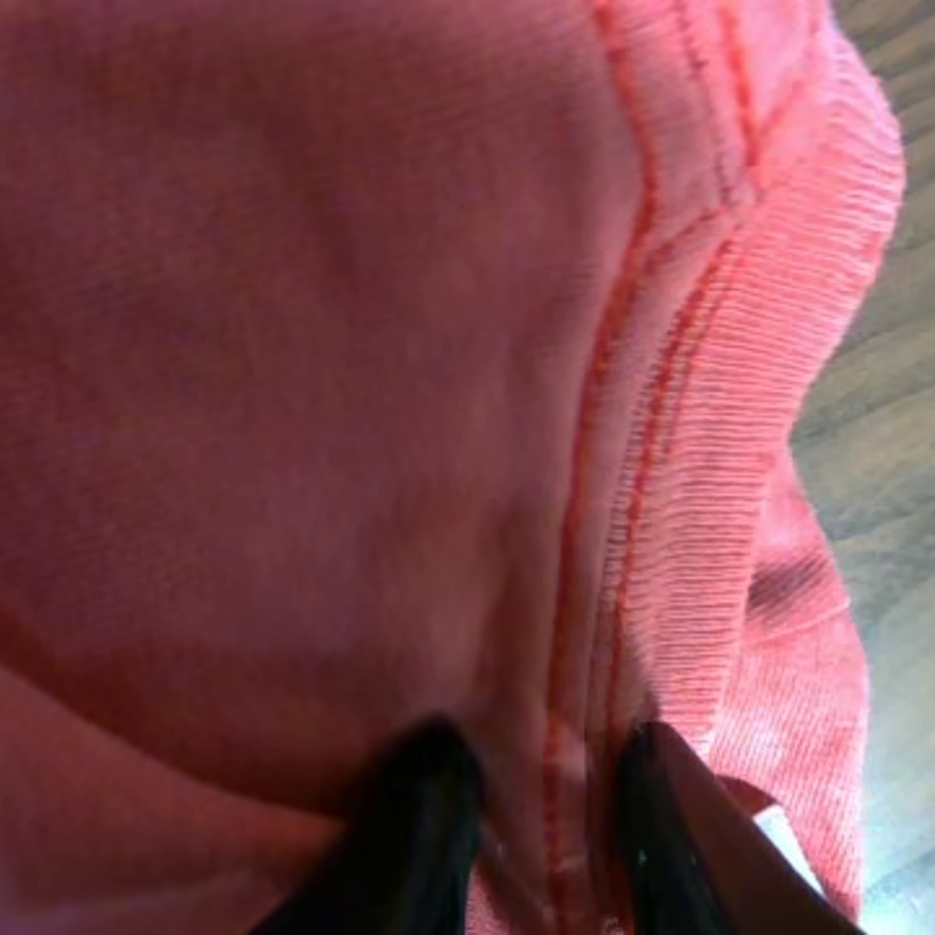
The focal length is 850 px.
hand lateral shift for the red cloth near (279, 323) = 0.028m to the left
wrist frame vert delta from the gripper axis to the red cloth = 0.047m up
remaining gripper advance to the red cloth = 0.017m
